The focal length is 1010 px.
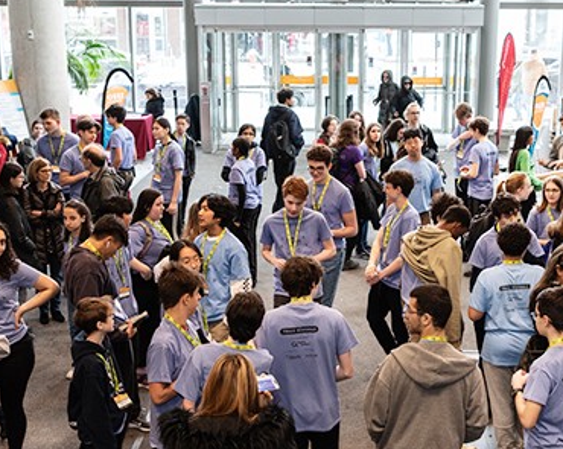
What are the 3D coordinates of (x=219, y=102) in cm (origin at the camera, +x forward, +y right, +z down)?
(1865, -112, -223)

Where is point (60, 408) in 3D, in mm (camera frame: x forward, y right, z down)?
(7145, -1544, 1290)

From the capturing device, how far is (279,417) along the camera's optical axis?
3667 millimetres

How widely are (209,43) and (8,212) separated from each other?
10.5 m

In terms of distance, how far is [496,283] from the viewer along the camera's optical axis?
215 inches

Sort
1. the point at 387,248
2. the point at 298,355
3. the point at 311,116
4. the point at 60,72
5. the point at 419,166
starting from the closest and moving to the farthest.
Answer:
the point at 298,355
the point at 387,248
the point at 419,166
the point at 60,72
the point at 311,116

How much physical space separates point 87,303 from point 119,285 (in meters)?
1.58

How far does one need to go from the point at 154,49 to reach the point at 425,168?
13.2m

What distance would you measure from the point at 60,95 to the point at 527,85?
7.71 meters

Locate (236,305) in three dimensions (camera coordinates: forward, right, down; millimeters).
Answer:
(4294, -189, 343)

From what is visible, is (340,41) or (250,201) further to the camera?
(340,41)

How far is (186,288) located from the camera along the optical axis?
4.67 meters

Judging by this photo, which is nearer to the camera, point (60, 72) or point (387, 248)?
point (387, 248)

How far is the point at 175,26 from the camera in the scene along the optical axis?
2087cm

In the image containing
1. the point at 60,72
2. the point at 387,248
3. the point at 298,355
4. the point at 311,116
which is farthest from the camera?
the point at 311,116

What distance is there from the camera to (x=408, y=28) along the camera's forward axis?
17859mm

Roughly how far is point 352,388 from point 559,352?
3.13 m

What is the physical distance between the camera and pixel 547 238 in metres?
7.13

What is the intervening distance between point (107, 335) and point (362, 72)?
13.8 m

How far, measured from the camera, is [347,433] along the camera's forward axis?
6591 millimetres

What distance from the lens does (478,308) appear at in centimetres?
554

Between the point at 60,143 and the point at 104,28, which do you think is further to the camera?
the point at 104,28

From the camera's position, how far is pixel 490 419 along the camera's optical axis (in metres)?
6.54
